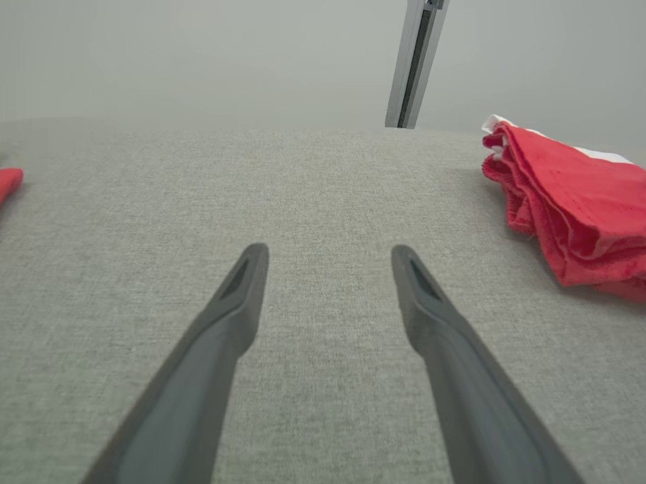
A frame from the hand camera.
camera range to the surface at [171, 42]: 56 cm
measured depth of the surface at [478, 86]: 64 cm
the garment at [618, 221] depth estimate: 16 cm
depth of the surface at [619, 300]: 18 cm
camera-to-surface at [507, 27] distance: 57 cm
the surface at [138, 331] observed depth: 16 cm
